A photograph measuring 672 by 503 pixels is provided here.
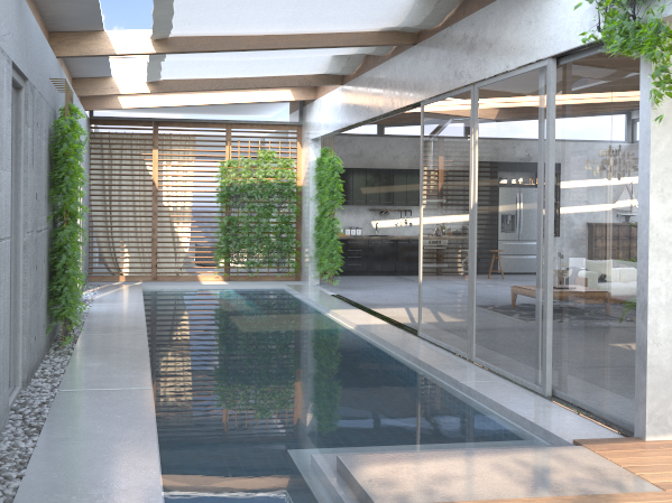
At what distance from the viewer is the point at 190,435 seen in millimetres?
6862

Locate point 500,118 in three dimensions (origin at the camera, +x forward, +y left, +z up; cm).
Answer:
(901, -150, 122)

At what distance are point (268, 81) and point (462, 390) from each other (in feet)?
27.1

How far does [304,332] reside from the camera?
486 inches

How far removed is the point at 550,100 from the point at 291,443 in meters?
3.44

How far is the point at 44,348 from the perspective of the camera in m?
9.61

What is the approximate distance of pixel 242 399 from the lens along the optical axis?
8.12 meters

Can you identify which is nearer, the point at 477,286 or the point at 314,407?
the point at 314,407

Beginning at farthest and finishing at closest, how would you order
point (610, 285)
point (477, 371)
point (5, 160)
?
point (477, 371) > point (610, 285) > point (5, 160)

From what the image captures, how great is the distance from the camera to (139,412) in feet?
23.6

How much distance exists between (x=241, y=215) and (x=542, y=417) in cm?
1253

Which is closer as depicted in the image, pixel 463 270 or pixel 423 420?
pixel 423 420

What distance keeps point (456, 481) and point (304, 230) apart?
13947 millimetres

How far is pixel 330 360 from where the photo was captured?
1019cm

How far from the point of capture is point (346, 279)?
20.1m

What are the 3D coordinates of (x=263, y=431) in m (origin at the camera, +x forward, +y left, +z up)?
(6.99, 0.51, -1.26)

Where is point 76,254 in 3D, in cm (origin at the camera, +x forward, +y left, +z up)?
(972, 253, -3)

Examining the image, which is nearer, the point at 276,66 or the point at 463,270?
the point at 463,270

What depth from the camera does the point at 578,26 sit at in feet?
24.3

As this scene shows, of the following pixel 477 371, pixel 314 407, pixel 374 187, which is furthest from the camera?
pixel 374 187

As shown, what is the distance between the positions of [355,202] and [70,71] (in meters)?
8.37

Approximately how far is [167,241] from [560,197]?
1231 cm

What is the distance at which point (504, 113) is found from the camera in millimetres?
8928
